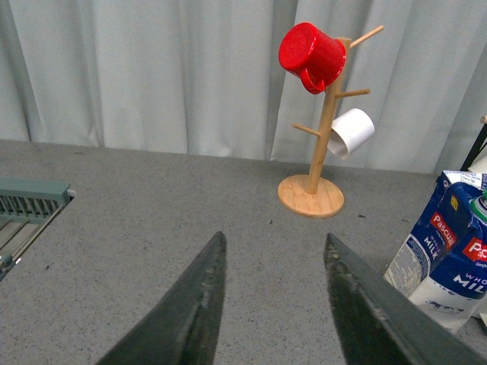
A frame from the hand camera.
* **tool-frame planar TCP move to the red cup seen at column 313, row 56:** Right: 84 mm; up: 17 mm
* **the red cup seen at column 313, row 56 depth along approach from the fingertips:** 351 mm
